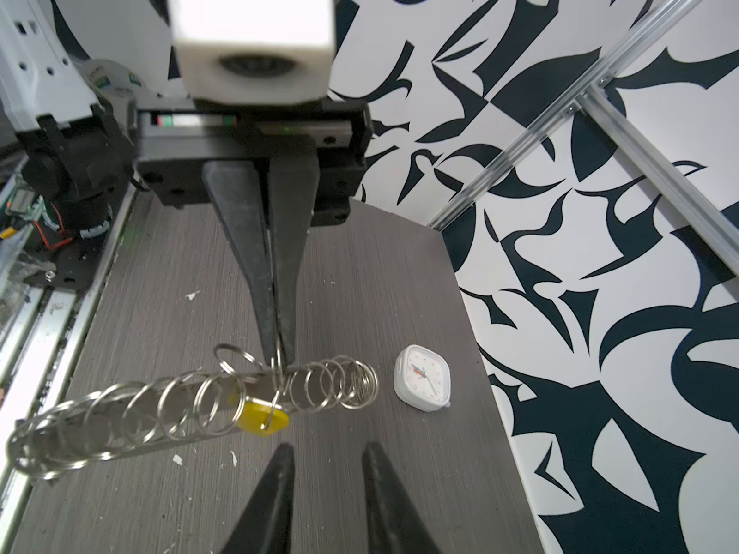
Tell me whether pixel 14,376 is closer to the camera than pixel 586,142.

yes

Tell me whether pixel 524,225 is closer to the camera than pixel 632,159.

no

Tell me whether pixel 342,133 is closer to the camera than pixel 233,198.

no

